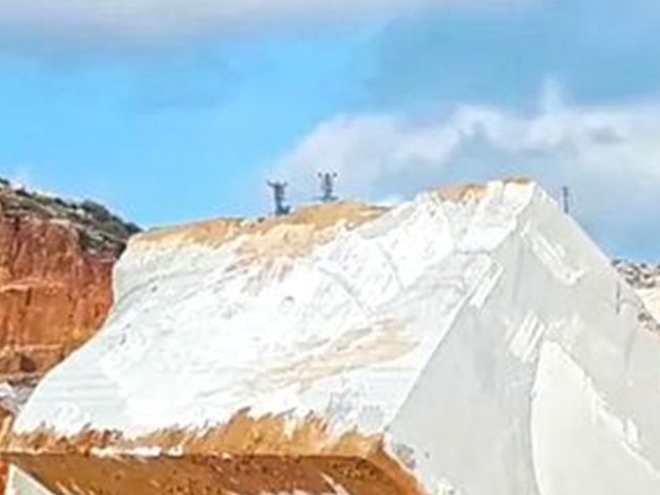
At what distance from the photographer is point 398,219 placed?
7078mm

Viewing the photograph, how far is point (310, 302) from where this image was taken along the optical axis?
7.02 meters

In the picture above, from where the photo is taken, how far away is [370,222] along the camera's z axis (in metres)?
7.16

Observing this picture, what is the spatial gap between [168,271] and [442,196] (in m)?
1.25

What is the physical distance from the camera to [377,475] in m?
6.30

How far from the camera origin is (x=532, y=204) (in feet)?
22.7

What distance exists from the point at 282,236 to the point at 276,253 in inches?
2.9

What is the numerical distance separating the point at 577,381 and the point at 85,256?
102 ft

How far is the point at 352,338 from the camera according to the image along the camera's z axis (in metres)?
6.72

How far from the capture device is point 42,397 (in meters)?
7.55

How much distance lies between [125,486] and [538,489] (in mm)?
1549

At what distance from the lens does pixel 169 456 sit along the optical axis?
6.88m

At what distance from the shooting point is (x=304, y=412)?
649 centimetres

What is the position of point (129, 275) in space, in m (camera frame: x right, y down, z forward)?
(-0.76, 0.11, 7.98)

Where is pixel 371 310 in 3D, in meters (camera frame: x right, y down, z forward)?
(0.14, 0.21, 6.80)

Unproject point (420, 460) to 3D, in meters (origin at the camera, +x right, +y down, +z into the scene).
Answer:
(0.27, 0.64, 6.26)
